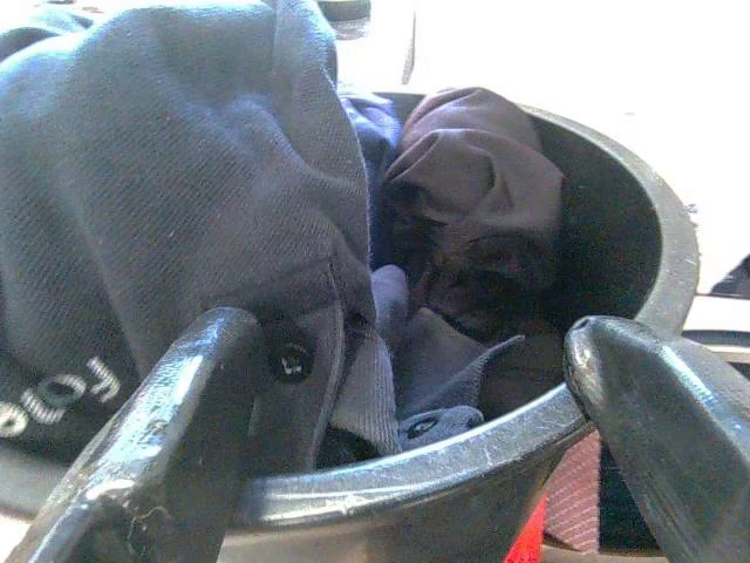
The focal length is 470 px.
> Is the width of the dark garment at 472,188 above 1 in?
Yes
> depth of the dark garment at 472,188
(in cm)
20.7 cm, roughly.
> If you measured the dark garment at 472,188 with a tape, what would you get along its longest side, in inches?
I'd guess 4.7 in.
